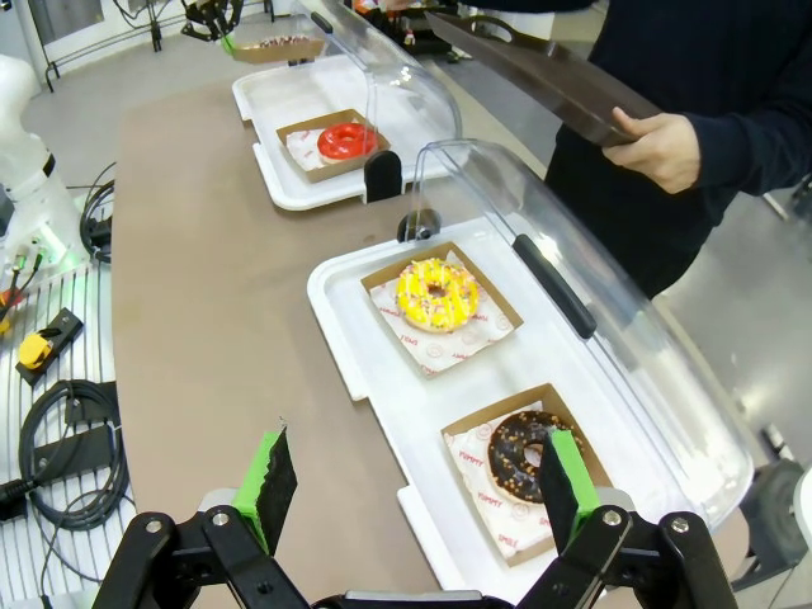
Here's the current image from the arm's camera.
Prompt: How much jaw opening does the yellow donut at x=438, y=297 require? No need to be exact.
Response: ~9 cm

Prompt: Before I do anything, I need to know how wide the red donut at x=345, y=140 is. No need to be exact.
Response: ~9 cm

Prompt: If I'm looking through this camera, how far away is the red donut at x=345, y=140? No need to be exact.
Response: ~67 cm

